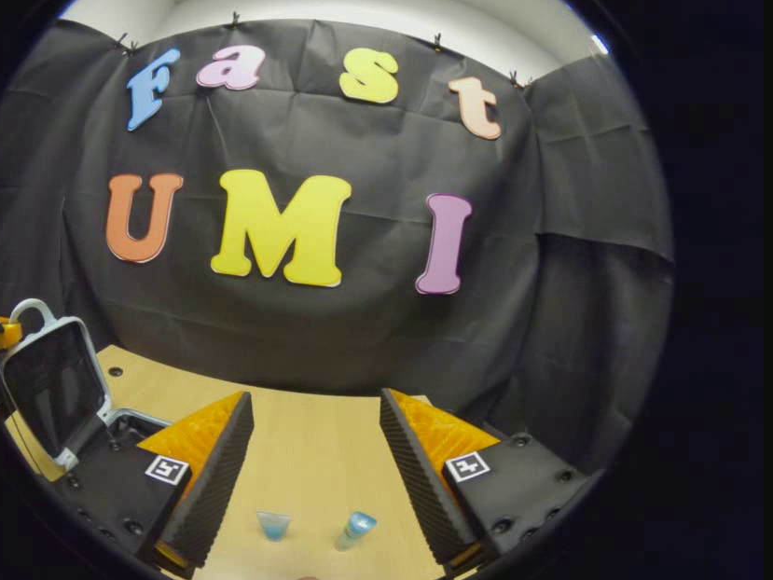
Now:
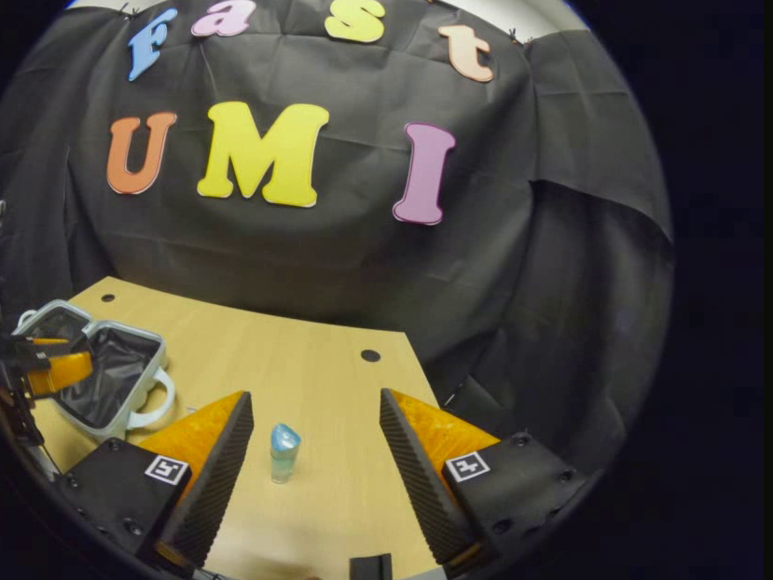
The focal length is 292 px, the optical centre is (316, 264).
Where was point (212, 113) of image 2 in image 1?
[224, 181]
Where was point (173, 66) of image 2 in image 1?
[178, 120]
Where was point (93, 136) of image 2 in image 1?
[90, 190]
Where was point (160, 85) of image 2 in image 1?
[164, 140]
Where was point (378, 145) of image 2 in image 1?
[399, 219]
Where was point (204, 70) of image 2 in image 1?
[212, 128]
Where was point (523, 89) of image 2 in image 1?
[527, 139]
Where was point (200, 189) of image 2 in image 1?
[214, 266]
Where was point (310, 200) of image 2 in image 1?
[335, 280]
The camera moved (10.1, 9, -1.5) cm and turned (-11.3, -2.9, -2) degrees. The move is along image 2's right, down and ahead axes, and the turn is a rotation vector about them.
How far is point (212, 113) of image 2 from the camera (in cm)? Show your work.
Same point in image 1: (224, 181)
Lens distortion: too large to triangulate
Depth ≈ 70.5 cm
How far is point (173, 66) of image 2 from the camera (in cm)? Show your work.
Same point in image 1: (178, 120)
Lens distortion: too large to triangulate
Depth ≈ 69.1 cm
